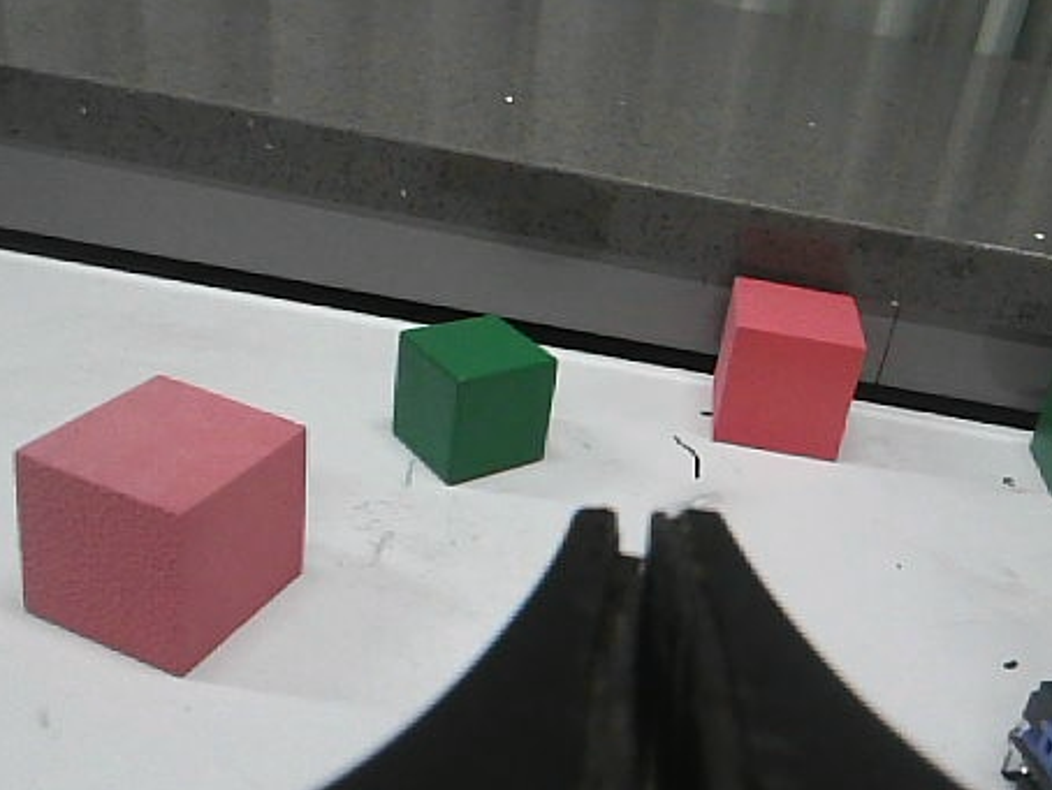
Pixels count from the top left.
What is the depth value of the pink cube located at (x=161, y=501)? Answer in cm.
Approx. 32.5 cm.
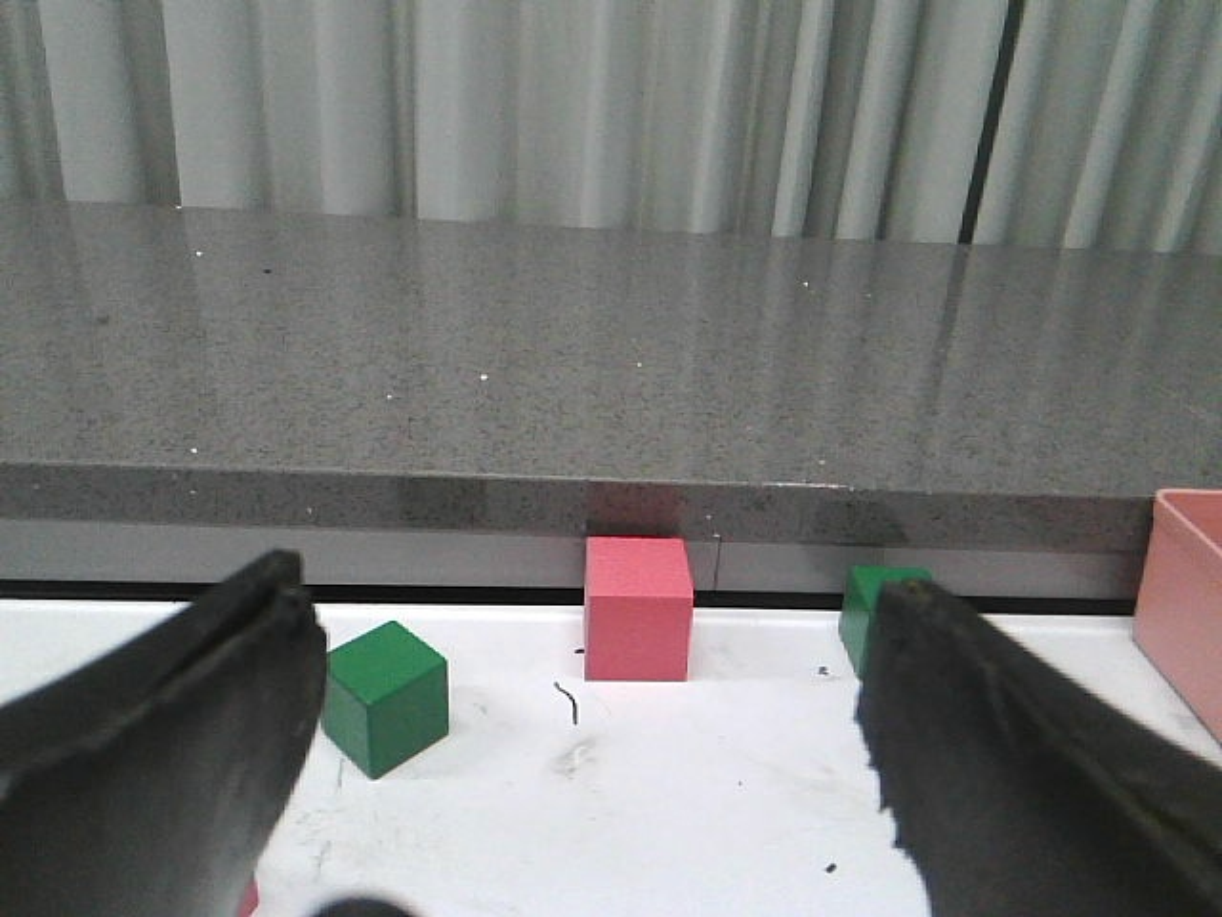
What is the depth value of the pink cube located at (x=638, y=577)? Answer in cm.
Approx. 53.5 cm.
